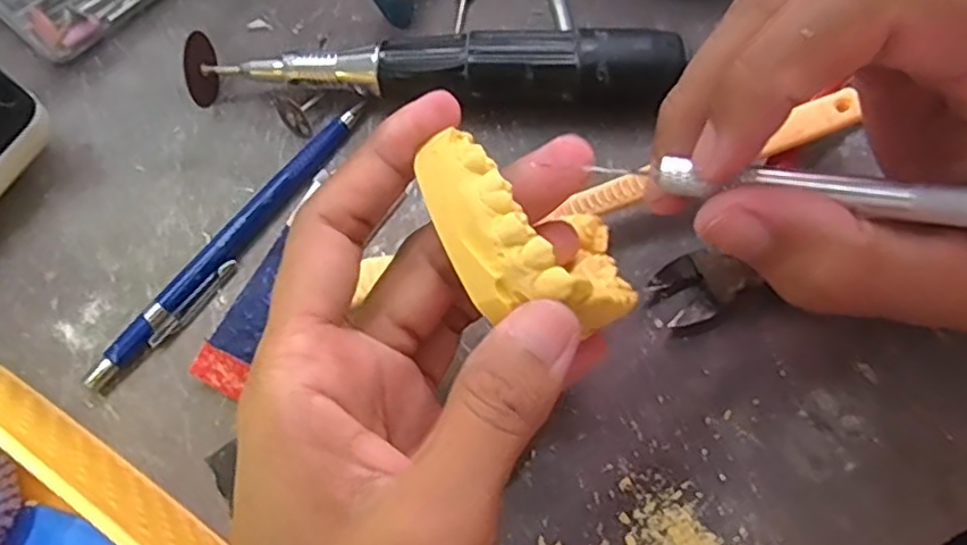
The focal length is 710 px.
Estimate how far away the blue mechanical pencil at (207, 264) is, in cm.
24.3
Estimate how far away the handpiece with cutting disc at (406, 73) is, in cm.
25.5
